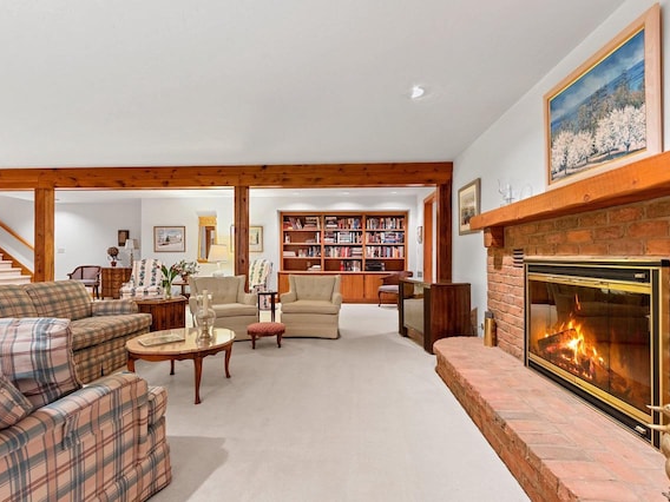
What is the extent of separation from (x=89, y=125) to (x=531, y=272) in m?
4.17

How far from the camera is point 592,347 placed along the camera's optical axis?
6.91 feet

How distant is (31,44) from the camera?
2173mm

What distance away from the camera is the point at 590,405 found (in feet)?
6.59

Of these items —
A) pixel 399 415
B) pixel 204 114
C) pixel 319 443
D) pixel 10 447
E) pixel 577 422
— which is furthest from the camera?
pixel 204 114

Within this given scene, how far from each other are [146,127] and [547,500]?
415 centimetres

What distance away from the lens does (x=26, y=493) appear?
1157 millimetres

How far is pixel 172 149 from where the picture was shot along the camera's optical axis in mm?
4439

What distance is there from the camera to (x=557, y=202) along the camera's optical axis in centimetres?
203

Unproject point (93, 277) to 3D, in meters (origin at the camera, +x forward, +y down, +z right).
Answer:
(8.29, 0.60, -5.46)

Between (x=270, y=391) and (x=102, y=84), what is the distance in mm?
2660

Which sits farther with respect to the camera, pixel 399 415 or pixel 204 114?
pixel 204 114

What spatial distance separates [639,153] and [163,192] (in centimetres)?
762

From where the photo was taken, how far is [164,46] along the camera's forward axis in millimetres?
2209

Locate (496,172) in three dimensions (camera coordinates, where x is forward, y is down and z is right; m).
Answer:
(3.59, -0.76, 1.55)

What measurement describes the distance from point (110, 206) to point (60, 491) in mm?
9101

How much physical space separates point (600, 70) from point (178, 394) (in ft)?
11.6

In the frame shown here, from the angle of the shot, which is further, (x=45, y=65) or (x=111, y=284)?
(x=111, y=284)

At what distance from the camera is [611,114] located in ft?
6.45

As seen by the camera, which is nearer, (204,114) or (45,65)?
(45,65)

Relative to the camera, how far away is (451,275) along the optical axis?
5135mm

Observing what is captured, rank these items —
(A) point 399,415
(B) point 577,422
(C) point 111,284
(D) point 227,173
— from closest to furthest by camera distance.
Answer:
(B) point 577,422 < (A) point 399,415 < (D) point 227,173 < (C) point 111,284

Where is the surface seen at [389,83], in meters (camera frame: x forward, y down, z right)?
(2.73, -1.24, 0.40)
